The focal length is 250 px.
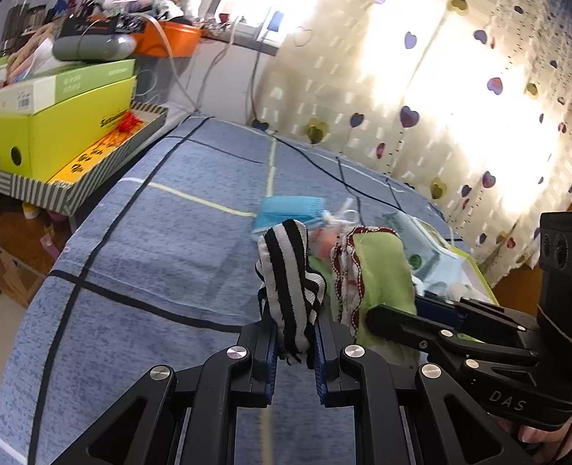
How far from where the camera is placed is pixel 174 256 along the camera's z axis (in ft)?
0.705

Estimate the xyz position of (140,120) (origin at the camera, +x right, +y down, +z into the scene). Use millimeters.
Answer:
(-286, -222, 399)

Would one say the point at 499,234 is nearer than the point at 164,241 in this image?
No

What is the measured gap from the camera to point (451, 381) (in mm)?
55

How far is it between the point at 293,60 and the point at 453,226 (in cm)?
82.8

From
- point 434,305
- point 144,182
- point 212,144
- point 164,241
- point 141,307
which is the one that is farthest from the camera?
point 212,144

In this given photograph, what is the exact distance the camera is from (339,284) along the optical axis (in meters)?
0.154

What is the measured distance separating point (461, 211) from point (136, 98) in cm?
108.8

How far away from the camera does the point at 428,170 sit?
2.263 feet

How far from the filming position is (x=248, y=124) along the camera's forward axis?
0.625m

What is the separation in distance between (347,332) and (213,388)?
0.179 feet

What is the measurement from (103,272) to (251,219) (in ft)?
0.603

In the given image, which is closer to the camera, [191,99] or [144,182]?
[144,182]

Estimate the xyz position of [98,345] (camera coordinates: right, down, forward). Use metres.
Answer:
(-0.133, 0.079, 0.127)

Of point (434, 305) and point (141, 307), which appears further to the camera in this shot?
point (141, 307)

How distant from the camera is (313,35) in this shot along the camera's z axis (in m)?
0.423

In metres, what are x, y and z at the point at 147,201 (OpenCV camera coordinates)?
(-0.156, -0.035, 0.249)

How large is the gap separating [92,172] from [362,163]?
647 millimetres

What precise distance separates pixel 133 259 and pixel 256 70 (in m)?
0.575

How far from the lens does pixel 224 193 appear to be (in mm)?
324

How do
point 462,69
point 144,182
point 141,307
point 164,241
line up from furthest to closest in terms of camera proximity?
point 462,69 → point 144,182 → point 164,241 → point 141,307

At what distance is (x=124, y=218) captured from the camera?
0.713ft

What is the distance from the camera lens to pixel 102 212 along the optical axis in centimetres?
21.1
